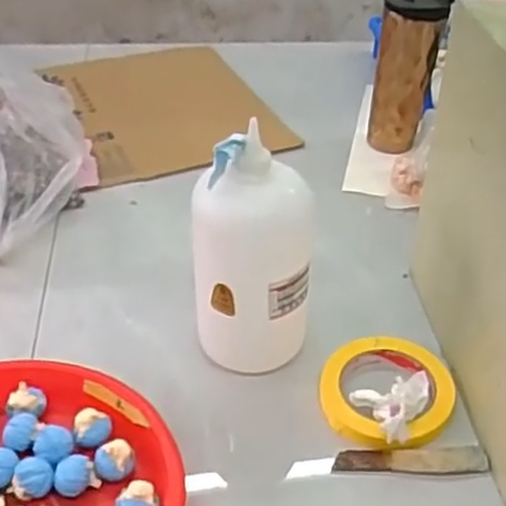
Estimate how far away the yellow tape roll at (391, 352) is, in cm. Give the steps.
Opposite edges: (318, 391), (456, 391)
Physical span ≈ 11.5 cm
Span in pixels = 456 - 318 = 138 px
Focal length ≈ 720 px
Distance = focal length · physical span / span in pixels = 720 · 11.5 / 138 = 60.0 cm
